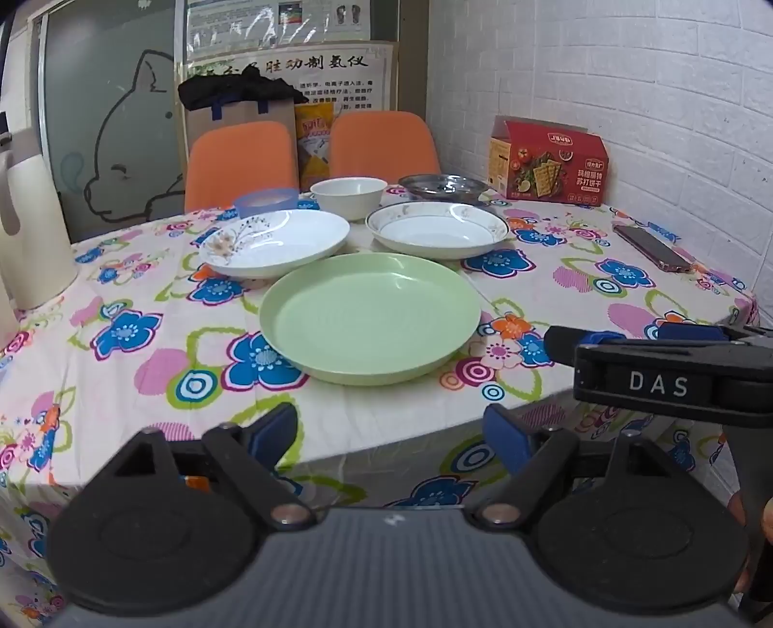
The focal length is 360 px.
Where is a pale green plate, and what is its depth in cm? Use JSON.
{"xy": [370, 319], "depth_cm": 30.5}
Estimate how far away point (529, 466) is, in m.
0.078
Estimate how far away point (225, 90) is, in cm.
100.9
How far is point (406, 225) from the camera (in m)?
0.477
